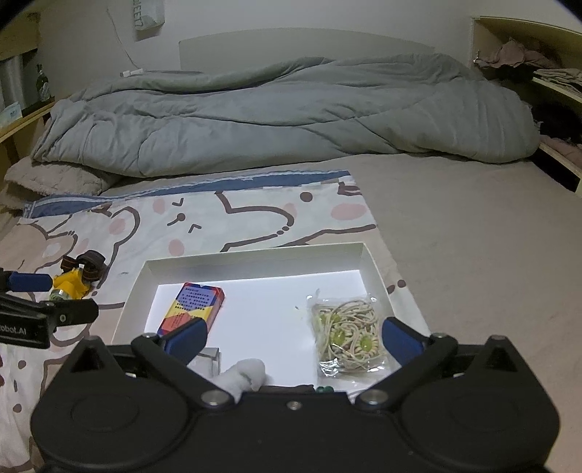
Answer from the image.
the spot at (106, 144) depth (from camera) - 58 centimeters
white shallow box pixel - (254, 256)
